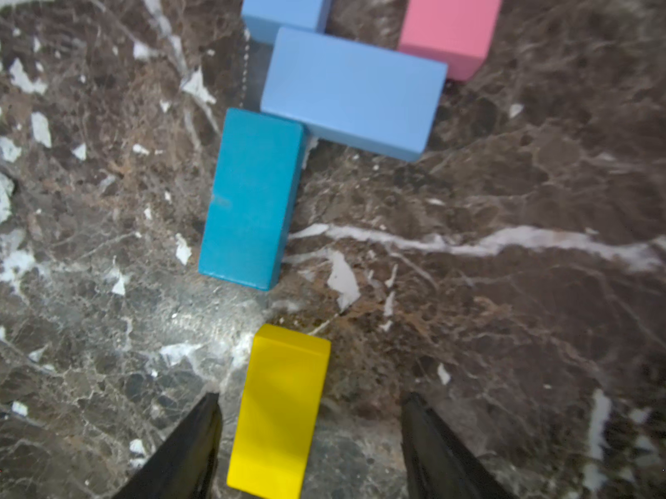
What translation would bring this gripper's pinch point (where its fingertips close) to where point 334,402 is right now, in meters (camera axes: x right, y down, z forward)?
(0.008, 0.012, 0.029)

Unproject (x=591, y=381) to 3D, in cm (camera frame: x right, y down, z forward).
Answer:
(10.1, 4.8, 11.9)

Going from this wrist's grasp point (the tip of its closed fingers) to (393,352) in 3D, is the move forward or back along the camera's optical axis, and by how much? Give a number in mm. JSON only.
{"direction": "forward", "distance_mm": 26}

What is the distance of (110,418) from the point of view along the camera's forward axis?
0.413ft

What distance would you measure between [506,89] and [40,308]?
0.734ft

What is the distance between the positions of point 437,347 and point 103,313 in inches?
5.95

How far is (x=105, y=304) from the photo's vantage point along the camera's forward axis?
122 mm

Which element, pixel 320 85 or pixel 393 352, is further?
pixel 393 352

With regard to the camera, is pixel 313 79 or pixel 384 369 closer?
pixel 313 79

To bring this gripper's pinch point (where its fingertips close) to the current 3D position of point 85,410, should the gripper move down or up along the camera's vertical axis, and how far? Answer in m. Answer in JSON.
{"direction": "down", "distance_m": 0.023}

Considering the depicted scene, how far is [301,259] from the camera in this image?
119mm

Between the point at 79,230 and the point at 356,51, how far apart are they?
5.49 inches

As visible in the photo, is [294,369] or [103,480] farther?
[103,480]

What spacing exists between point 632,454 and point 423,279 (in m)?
0.10

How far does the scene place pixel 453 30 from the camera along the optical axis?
0.320ft

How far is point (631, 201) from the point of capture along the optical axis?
0.376 ft

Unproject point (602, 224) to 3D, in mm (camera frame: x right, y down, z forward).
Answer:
(101, -9, 115)

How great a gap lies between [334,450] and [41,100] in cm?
20.0

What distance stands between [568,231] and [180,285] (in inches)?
6.33

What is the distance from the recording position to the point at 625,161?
0.11 metres

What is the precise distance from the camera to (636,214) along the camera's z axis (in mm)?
115

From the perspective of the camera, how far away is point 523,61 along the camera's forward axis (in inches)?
4.41

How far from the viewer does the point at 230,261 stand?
10.5cm

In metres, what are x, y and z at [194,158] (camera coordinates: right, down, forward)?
(-0.061, -0.037, 0.117)

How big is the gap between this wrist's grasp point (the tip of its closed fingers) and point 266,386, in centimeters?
2.3
